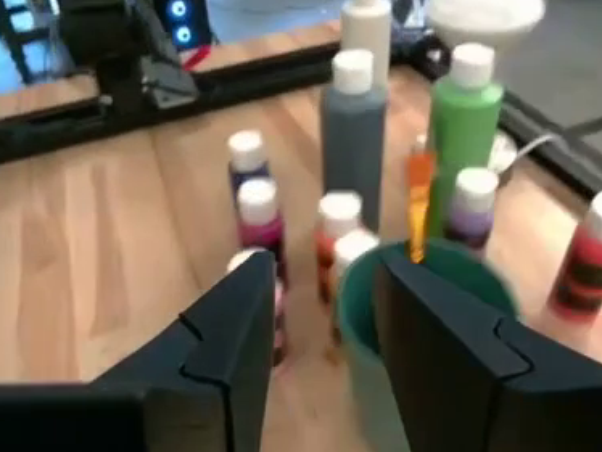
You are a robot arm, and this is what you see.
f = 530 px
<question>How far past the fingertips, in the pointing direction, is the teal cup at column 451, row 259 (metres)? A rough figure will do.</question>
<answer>approx. 0.15 metres</answer>
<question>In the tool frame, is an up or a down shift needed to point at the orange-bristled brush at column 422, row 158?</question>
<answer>down</answer>
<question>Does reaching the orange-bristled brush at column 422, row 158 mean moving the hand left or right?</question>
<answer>right</answer>
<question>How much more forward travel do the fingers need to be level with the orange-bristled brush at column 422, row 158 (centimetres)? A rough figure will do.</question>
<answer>approx. 16 centimetres</answer>
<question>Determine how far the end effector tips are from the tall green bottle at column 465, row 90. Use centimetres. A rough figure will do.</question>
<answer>approx. 30 centimetres</answer>
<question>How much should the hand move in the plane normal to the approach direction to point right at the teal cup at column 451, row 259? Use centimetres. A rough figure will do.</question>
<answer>right: 8 centimetres, down: 8 centimetres</answer>
